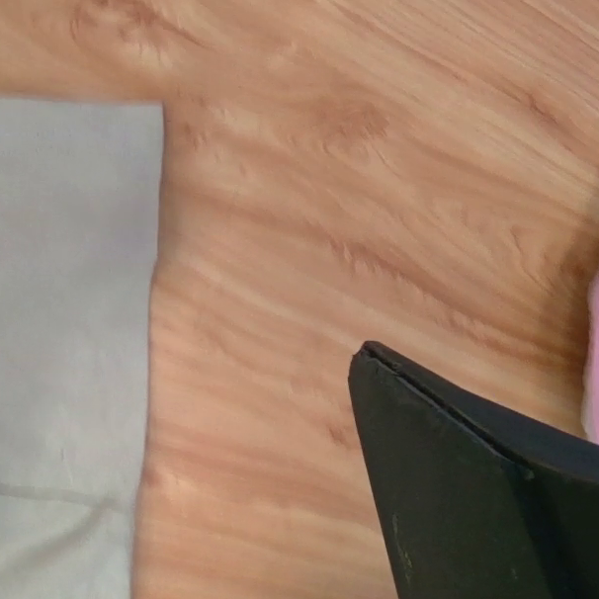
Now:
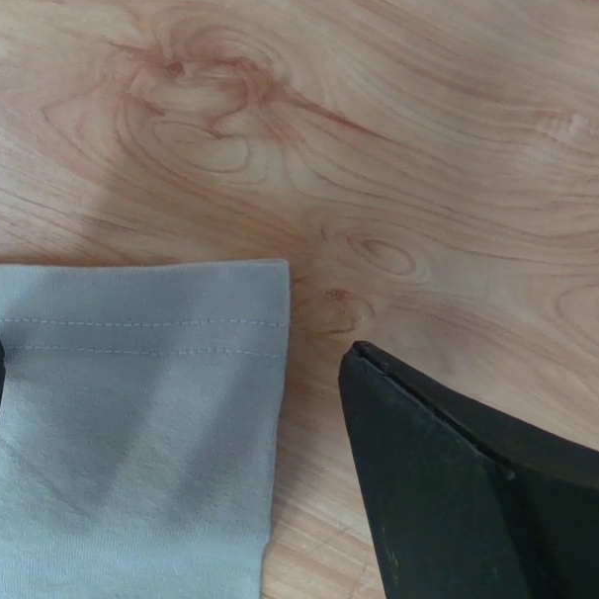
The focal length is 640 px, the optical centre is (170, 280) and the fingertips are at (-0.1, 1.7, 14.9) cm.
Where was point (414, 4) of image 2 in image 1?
out of view
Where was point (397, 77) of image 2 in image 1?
[213, 16]
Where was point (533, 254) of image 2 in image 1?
[279, 111]
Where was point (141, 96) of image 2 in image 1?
[86, 14]
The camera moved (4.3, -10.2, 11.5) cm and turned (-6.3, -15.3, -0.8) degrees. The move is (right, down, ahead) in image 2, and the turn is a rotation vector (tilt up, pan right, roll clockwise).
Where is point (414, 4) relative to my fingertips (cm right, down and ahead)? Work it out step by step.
Match in image 1: out of view, so can't triangulate
Depth by eye ≈ 13.3 cm
Right of the camera = (x - centre x) × depth / focal length = (414 - 170) × 13.3 / 640 = 5.1 cm
Down from the camera = (y - centre y) × depth / focal length = (4 - 280) × 13.3 / 640 = -5.7 cm
Offset = (right, down, depth) - fingertips = (5.1, -5.7, 13.3) - (-0.1, 1.7, 14.9) = (5.2, -7.4, -1.6) cm
Would the fingertips close on that exact spot? no
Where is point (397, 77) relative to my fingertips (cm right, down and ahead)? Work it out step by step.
Match in image 1: (213, 16)
Lens distortion: small
Without the rotation = (213, 16) rotated by (6.3, 15.3, 0.8) degrees = (405, -88)
Disparity in y = -88 - 77 = -165 px
Pixels from centre = -88 - 280 = -368 px
Depth = (focal length × move down - pixels from centre × move ahead) / disparity = (640 × (-10.2) - (-368) × 11.5) / (-165) = (-6528 - (-4232)) / (-165) = -2296 / (-165) = 13.9 cm
Right of the camera = (x - centre x) × depth / focal length = (397 - 170) × 13.9 / 640 = 4.9 cm
Down from the camera = (y - centre y) × depth / focal length = (77 - 280) × 13.9 / 640 = -4.4 cm
Offset = (right, down, depth) - fingertips = (4.9, -4.4, 13.9) - (-0.1, 1.7, 14.9) = (5.0, -6.1, -1.0) cm
Would the fingertips close on that exact spot? no
